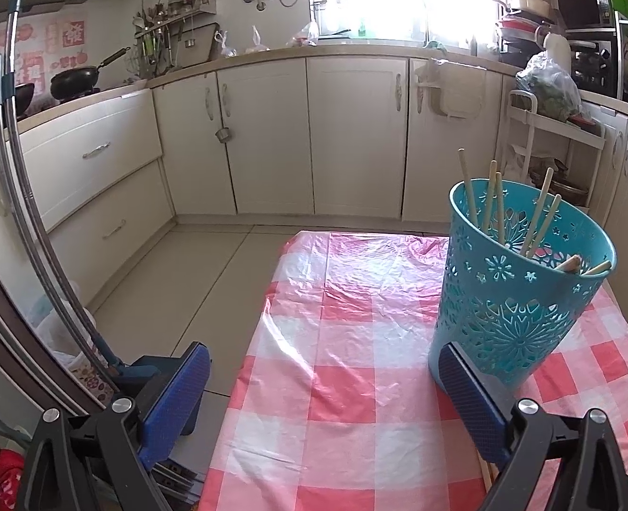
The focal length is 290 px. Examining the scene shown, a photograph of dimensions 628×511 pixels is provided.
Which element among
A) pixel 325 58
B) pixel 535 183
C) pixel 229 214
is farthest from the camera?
pixel 229 214

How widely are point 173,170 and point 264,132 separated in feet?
1.658

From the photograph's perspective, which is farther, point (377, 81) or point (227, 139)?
point (227, 139)

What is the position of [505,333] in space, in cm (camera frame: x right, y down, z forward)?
(11.4, 4.6, 14.1)

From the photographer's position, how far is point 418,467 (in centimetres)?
16.1

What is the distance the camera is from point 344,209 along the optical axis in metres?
1.216

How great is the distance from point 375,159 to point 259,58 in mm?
603

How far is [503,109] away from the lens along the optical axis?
0.809 m

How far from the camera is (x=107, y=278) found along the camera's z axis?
955mm

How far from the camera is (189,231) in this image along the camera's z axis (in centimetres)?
135.6

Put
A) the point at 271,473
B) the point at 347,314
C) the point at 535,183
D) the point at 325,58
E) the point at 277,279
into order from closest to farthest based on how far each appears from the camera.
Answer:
the point at 271,473
the point at 347,314
the point at 277,279
the point at 535,183
the point at 325,58

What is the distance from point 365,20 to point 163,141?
4.009 feet

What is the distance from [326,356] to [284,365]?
0.039 metres

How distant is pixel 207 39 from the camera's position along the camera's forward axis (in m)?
1.202

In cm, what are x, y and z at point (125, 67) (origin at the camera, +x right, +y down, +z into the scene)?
(-120.3, -119.9, 124.8)

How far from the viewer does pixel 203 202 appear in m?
1.317

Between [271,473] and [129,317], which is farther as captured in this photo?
[129,317]

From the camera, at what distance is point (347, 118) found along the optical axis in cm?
99.0

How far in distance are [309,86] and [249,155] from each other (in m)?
0.382

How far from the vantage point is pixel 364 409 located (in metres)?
0.210

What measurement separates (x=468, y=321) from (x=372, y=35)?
163.9 centimetres

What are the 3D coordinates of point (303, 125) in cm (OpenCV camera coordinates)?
(-4.2, -49.9, 103.5)

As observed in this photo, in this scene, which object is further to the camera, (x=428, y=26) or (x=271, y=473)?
(x=428, y=26)
